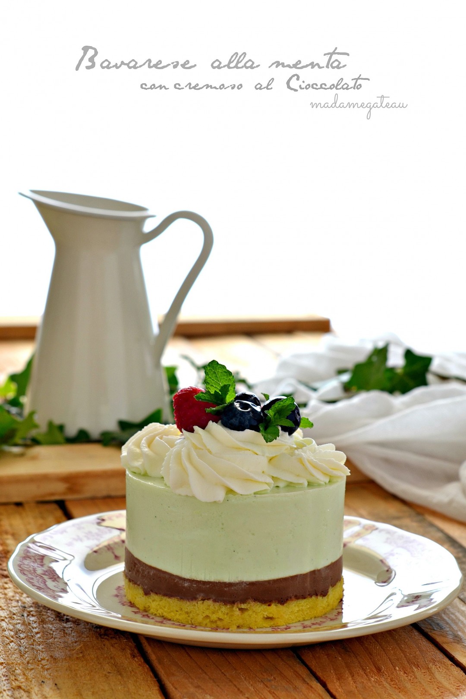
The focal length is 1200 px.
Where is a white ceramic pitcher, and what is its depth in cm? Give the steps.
Pixel: (102, 316)
Opposite edges: (93, 437), (108, 200)
Size in the image = sqrt((108 - 93)^2 + (437 - 200)^2) = 237 px
Actual size ≈ 13.1 cm
Depth = focal length * actual size / size in the image = 1200 * 13.1 / 237 = 66.3 cm
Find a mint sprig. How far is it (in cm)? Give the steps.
Pixel: (217, 386)
Opposite edges: (217, 361), (217, 411)
Size in the image = 411 - 361 = 50 px
Actual size ≈ 2.0 cm
Depth = focal length * actual size / size in the image = 1200 * 2.0 / 50 = 48.0 cm
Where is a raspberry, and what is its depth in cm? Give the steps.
Pixel: (191, 410)
Opposite edges: (178, 391), (205, 427)
Size in the image = sqrt((205 - 178)^2 + (427 - 391)^2) = 45 px
Actual size ≈ 1.8 cm
Depth = focal length * actual size / size in the image = 1200 * 1.8 / 45 = 48.0 cm
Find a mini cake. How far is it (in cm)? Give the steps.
Pixel: (233, 513)
Opposite edges: (207, 366), (262, 626)
Size in the image = sqrt((262 - 207)^2 + (626 - 366)^2) = 266 px
Actual size ≈ 10.1 cm
Depth = focal length * actual size / size in the image = 1200 * 10.1 / 266 = 45.6 cm
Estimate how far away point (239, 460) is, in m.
0.45
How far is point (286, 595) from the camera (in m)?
0.45
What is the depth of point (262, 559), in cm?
45.0
